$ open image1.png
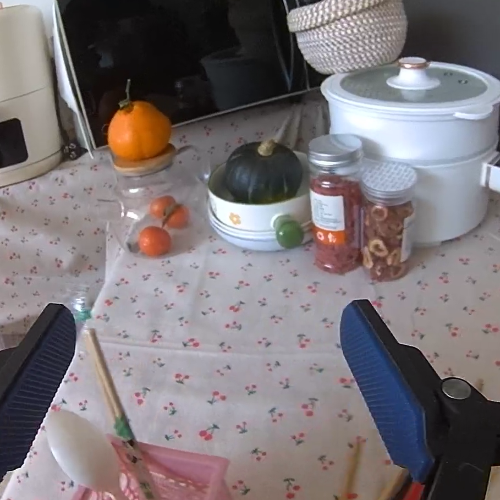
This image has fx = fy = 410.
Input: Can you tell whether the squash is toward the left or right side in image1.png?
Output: left
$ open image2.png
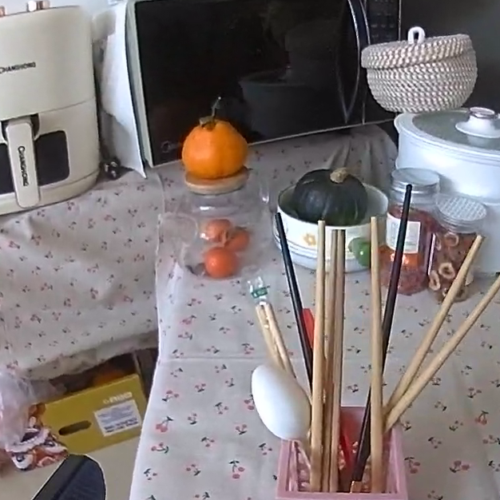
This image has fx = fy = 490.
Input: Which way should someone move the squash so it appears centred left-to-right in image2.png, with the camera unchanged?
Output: left
